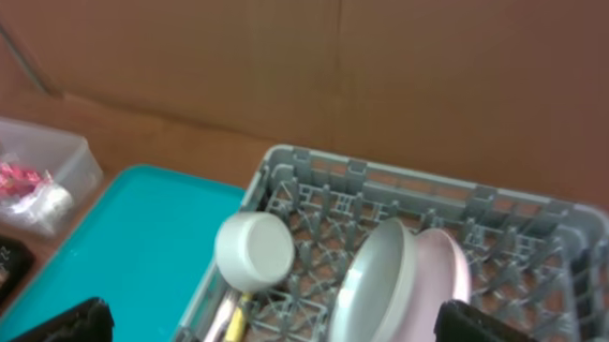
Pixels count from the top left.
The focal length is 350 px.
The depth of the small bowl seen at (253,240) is 46 cm.
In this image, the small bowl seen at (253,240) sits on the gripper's left.
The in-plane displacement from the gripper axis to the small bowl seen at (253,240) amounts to 3 cm left and 18 cm down.
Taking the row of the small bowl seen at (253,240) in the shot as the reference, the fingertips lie below it.
